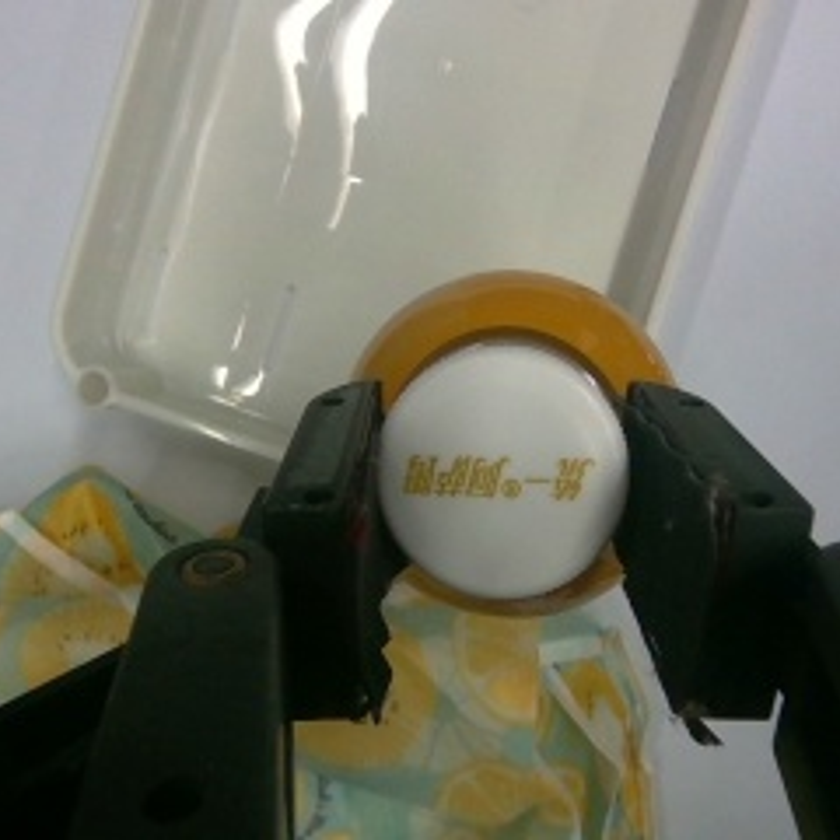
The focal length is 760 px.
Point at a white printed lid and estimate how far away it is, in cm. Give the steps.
Pixel: (502, 463)
Edges: (502, 344), (502, 596)
Span in pixels = 596 − 344 = 252 px
True span ≈ 3.2 cm
Depth = focal length × true span / span in pixels = 760 × 3.2 / 252 = 9.7 cm
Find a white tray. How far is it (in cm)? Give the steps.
Pixel: (365, 148)
Edges: (78, 229), (670, 229)
Span in pixels = 670 − 78 = 592 px
True span ≈ 21.8 cm
Depth = focal length × true span / span in pixels = 760 × 21.8 / 592 = 28.0 cm
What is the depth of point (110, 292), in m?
0.296
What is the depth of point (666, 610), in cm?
8.6
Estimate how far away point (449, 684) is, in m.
0.226
